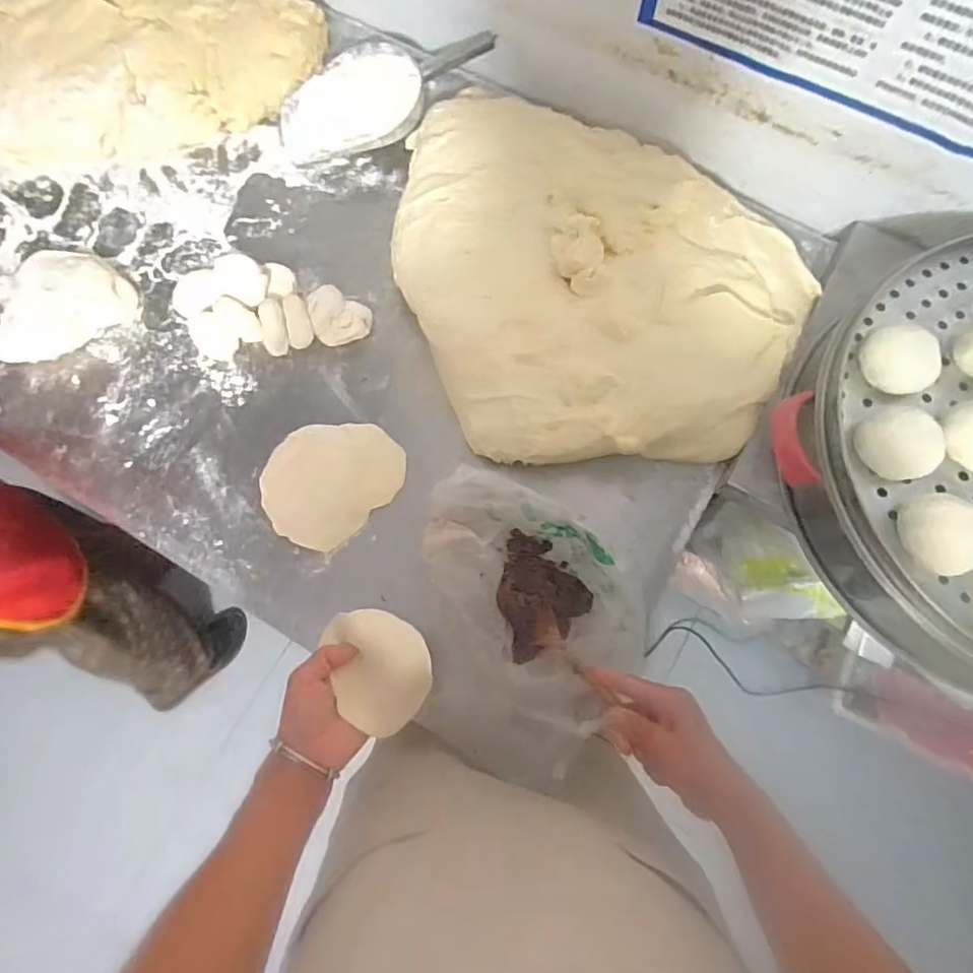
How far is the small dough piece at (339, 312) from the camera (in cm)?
71.3
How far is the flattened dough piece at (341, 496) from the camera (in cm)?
67.0
